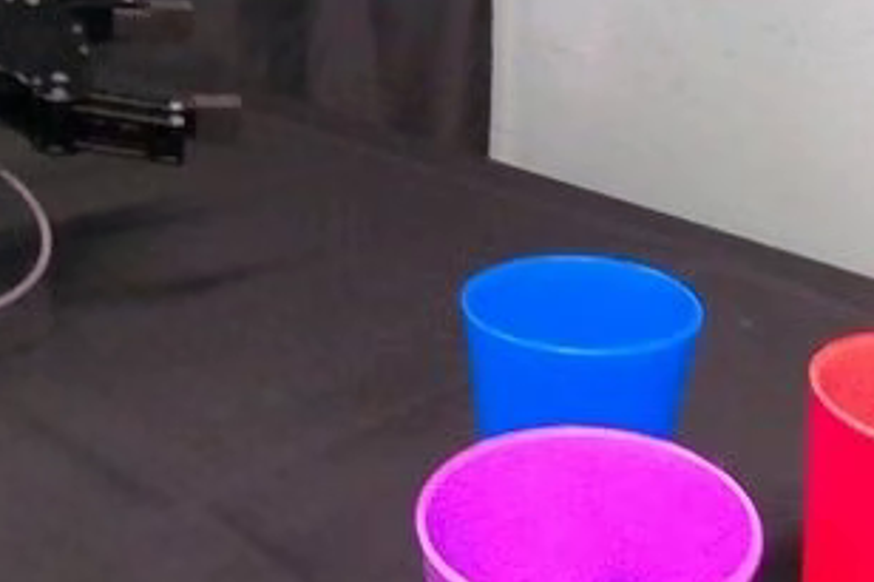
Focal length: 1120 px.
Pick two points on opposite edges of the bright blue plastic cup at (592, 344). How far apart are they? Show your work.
Real size ≈ 5.7 cm
Opposite edges: (469, 344), (693, 344)
Size in the image = 693 − 469 = 224 px
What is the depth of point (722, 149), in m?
0.921
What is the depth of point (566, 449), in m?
0.238
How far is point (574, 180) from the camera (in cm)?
103.7
